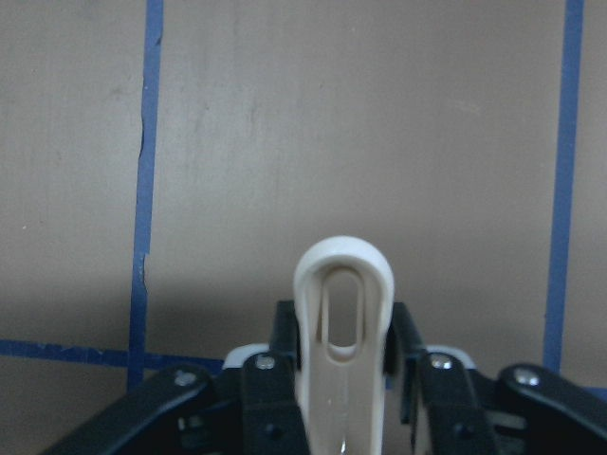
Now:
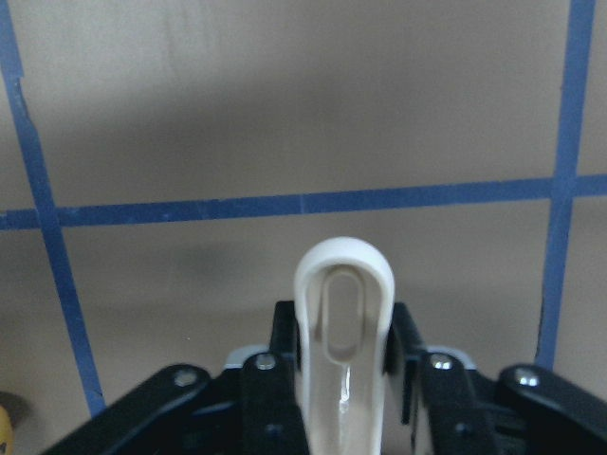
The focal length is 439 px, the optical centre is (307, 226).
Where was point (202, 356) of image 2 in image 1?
out of view
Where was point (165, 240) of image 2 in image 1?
hidden
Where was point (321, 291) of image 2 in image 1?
moved
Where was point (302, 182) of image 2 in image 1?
hidden
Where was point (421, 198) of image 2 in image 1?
hidden
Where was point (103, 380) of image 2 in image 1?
out of view
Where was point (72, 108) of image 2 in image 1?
[178, 281]
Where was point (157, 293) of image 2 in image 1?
hidden
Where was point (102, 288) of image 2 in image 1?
hidden
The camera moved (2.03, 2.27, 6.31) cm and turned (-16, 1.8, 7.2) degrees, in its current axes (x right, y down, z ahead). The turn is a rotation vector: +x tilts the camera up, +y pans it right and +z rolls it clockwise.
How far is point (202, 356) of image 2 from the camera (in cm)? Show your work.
Same point in image 1: out of view, so can't triangulate
Depth ≈ 22.9 cm
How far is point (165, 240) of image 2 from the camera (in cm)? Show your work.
Same point in image 1: hidden, so can't triangulate
Depth ≈ 21.3 cm
